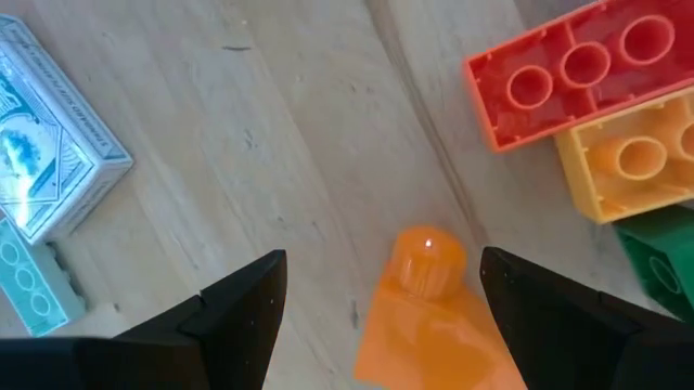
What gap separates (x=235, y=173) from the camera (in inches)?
6.28

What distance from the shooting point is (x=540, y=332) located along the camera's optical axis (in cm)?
7.8

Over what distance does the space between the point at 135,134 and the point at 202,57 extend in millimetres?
52

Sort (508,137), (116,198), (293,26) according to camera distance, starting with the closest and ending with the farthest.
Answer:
(508,137) → (293,26) → (116,198)

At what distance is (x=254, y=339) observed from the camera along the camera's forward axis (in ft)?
0.261

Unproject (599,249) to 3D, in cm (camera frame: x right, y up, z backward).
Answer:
(9.4, -1.9, -13.1)

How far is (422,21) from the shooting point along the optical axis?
0.130 m

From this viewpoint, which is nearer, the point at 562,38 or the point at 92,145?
the point at 562,38

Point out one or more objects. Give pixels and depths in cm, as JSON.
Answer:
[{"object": "orange brick", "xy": [428, 309], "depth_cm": 11.8}, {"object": "green brick", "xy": [662, 260], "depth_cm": 10.9}, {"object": "red brick", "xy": [575, 70], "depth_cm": 10.4}, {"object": "yellow brick", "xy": [634, 163], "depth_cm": 10.5}, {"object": "table", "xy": [315, 141], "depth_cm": 14.8}]

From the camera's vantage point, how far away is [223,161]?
0.524 ft

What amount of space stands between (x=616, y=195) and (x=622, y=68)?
0.037 meters

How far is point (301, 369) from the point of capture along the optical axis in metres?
0.172

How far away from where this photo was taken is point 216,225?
167 mm

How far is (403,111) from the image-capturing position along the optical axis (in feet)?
0.451

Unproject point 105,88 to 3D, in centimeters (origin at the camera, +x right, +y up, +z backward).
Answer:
(-11.7, 5.3, -16.6)

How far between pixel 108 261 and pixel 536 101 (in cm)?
21.3

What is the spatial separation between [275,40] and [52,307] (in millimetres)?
183

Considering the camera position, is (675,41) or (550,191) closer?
(675,41)
